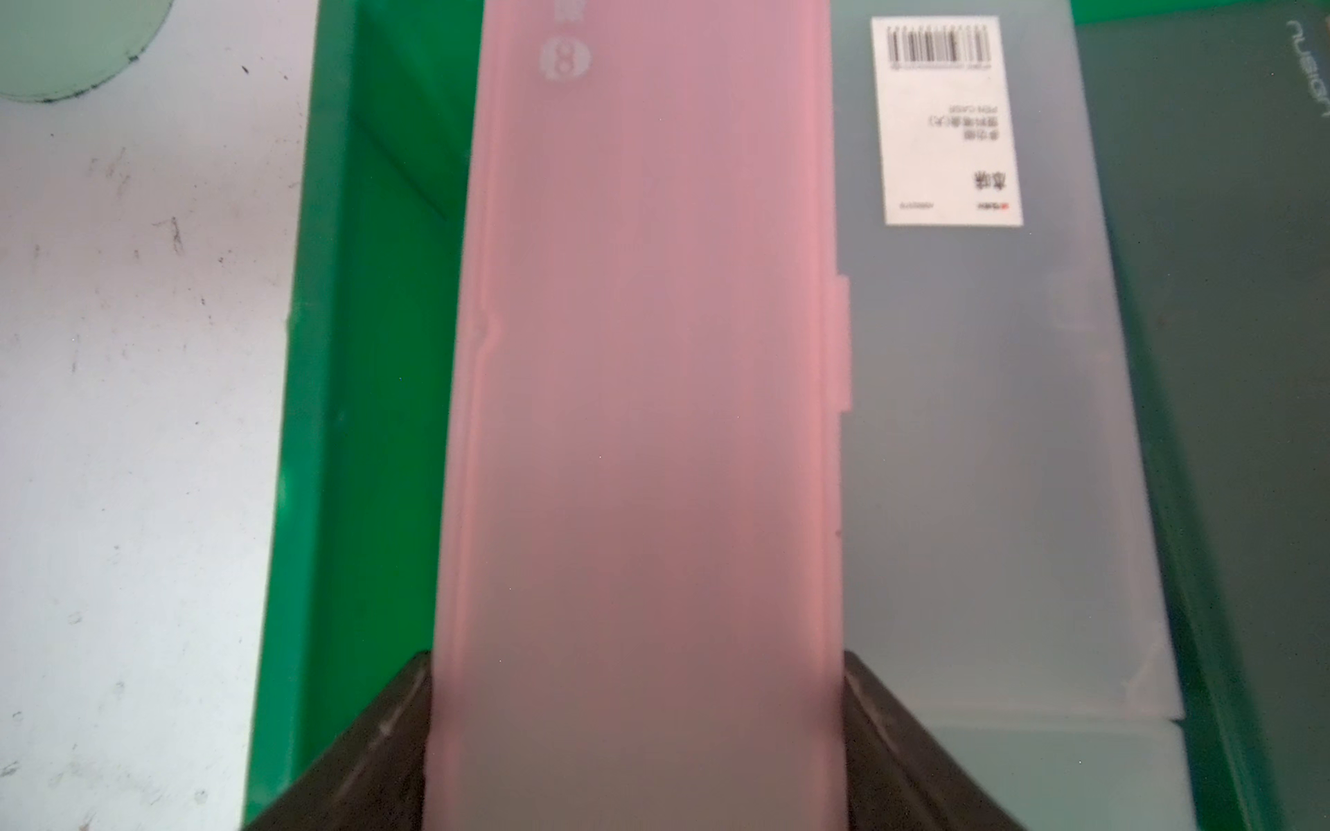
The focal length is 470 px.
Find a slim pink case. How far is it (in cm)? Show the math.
Pixel: (699, 480)
Edge pixels: (451, 414), (837, 416)
Apparent size = √((837 - 451)² + (416 - 414)²) = 386 px
Real size ≈ 8.3 cm
Distance = focal length × real size / apparent size = 470 × 8.3 / 386 = 10.1 cm
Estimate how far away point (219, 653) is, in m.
0.160
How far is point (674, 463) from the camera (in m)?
0.098
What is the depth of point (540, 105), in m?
0.107
